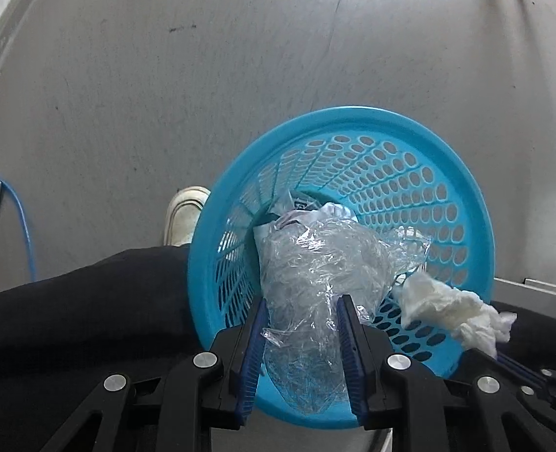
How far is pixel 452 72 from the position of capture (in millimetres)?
482

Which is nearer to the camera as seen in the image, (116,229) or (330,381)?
(330,381)

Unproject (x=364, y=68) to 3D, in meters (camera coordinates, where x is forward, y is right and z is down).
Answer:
(0.459, 0.146, -0.276)

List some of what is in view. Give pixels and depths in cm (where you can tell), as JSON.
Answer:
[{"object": "round blue perforated basket", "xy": [458, 182], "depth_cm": 22.4}, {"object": "blue cable", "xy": [23, 222]}, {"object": "crumpled white tissue", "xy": [449, 308], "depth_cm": 14.8}, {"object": "white shoe", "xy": [184, 214], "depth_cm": 38.1}]

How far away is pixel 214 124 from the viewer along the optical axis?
434mm

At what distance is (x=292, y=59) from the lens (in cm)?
44.4

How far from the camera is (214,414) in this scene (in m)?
0.064

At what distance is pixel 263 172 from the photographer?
9.11 inches

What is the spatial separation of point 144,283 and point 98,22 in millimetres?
537

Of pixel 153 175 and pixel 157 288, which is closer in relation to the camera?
pixel 157 288

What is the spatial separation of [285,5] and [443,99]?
34.5cm

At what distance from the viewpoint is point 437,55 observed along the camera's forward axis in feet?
1.566

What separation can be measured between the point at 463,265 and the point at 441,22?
0.565m

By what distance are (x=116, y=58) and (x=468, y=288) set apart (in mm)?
603

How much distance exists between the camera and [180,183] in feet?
1.411

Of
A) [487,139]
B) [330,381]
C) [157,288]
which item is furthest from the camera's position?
[487,139]

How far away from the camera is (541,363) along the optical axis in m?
0.164

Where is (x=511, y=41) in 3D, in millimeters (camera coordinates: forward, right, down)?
(506, 606, -504)
